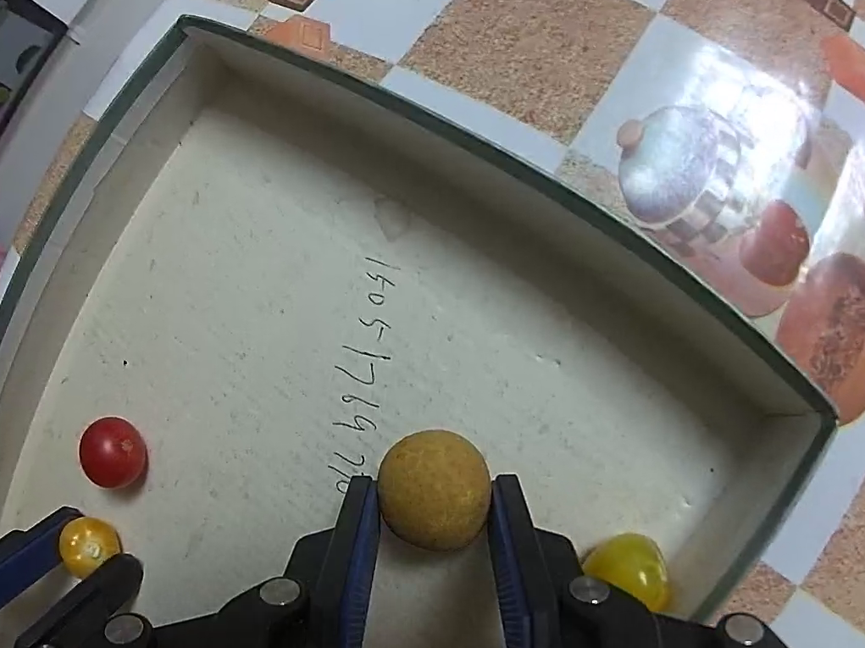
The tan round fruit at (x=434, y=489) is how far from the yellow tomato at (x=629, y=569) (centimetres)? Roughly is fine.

5 cm

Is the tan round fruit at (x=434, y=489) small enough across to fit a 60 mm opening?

Yes

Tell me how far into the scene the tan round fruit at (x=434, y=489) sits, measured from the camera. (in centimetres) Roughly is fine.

11 cm

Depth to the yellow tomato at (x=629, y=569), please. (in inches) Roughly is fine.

4 in

